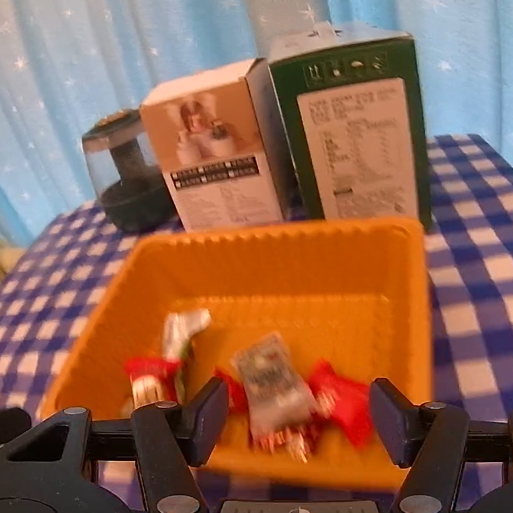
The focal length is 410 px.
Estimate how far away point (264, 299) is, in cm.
39.1
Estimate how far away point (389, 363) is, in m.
0.31
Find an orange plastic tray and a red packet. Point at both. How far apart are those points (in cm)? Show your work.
Orange plastic tray: at (344, 287), depth ≈ 36.6 cm
Red packet: at (344, 400), depth ≈ 26.7 cm
Gap in the image plane ≈ 7.5 cm
Depth gap = 36.6 - 26.7 = 9.9 cm
Straight-line distance = √(gap in the image plane² + depth gap²) = √(7.5² + 9.9²) = 12.4 cm
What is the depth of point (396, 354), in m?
0.30
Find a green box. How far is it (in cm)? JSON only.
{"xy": [347, 83], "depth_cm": 32.0}
